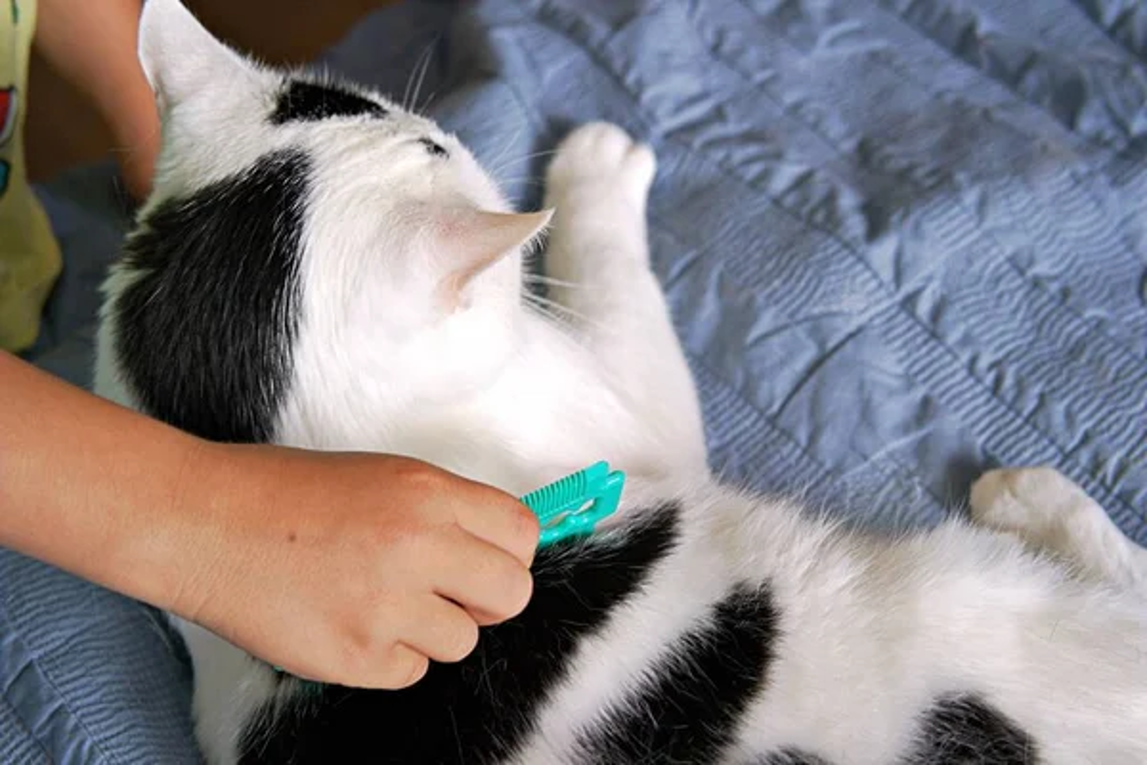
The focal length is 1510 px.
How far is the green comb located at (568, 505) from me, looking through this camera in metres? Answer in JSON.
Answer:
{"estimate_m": 0.459}
